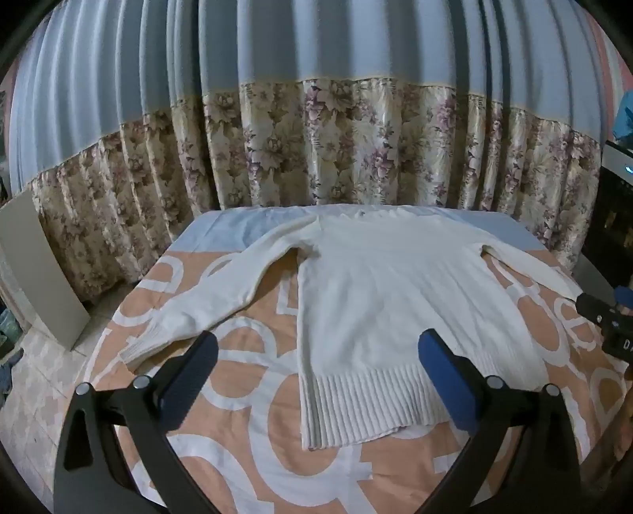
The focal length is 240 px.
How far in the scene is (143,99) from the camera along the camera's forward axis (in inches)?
23.60

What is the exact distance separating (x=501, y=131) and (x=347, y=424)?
971 mm

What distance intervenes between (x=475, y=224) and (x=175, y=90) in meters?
1.081

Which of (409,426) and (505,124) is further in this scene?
(505,124)

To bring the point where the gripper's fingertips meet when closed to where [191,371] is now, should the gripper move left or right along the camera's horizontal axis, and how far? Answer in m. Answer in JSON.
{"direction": "left", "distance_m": 0.049}

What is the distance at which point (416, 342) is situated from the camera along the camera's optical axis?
0.963 feet

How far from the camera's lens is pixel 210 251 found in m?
0.517

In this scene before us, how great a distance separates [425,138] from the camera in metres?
0.725

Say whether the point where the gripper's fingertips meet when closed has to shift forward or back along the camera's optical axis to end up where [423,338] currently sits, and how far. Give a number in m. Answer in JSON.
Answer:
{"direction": "back", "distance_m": 0.025}

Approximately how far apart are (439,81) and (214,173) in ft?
2.840

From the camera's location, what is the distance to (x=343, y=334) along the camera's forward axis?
0.315m

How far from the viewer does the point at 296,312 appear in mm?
361

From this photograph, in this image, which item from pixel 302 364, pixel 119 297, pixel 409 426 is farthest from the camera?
pixel 119 297

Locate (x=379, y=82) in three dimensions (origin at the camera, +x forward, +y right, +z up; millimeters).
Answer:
(591, 195, 551)

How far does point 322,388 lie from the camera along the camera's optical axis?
249mm

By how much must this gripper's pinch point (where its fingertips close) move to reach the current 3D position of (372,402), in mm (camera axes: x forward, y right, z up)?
(98, 61, -122)

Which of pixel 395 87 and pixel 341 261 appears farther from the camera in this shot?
pixel 395 87

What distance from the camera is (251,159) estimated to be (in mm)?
750

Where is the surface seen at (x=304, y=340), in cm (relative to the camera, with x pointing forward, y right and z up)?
(30.6, -1.6, -10.5)

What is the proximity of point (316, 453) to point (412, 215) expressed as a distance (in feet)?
1.924

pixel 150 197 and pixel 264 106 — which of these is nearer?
pixel 264 106

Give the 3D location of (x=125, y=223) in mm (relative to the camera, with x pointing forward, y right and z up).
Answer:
(975, -1001, 191)

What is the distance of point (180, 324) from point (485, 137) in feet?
3.473

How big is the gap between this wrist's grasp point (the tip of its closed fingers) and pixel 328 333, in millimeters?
199

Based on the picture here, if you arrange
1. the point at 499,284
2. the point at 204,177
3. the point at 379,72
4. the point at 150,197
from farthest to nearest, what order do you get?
the point at 150,197 > the point at 204,177 > the point at 379,72 > the point at 499,284

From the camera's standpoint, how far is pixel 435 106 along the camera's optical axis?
623 millimetres

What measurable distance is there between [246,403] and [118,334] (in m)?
0.269
